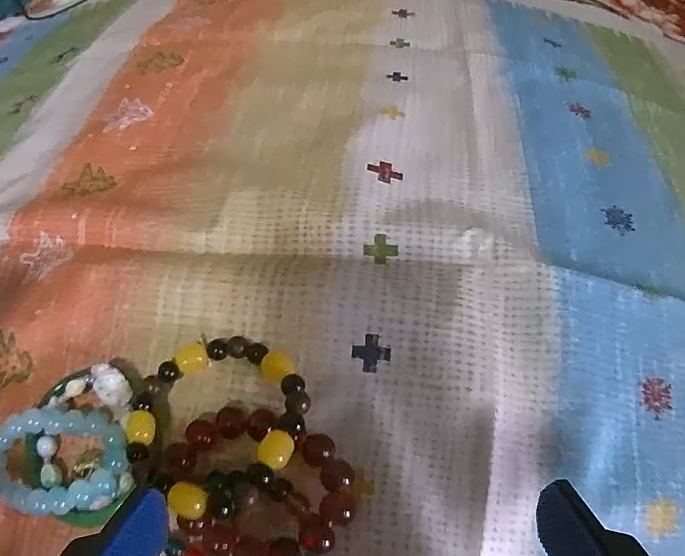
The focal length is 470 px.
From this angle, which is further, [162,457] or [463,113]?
[463,113]

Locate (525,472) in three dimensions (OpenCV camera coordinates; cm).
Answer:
(7.4, 7.6, 16.5)

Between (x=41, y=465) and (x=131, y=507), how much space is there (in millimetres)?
123

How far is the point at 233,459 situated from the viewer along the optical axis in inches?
6.85

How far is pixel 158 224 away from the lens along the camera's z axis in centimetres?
24.1

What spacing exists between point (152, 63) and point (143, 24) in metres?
0.100

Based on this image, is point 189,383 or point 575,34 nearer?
point 189,383

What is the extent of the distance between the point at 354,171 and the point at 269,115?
0.081 m

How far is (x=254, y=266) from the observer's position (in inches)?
8.75

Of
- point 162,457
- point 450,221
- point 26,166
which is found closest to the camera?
point 162,457

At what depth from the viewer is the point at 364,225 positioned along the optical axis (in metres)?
0.233

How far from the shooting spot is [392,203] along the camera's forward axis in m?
0.242

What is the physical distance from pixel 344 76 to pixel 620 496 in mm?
309

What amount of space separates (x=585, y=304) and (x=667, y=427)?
0.073 metres

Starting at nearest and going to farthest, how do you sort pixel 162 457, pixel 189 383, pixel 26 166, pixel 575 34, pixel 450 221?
pixel 162 457 < pixel 189 383 < pixel 450 221 < pixel 26 166 < pixel 575 34

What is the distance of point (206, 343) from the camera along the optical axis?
0.664 feet

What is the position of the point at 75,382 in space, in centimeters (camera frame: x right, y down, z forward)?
(-12.3, 4.3, 18.5)

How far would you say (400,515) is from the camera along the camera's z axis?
6.17 inches

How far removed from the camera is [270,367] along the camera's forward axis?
0.189 meters

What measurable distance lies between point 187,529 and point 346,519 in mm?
60

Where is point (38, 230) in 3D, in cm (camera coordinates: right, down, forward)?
(-18.6, -3.7, 24.4)

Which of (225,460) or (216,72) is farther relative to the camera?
(216,72)

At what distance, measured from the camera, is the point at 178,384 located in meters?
0.193
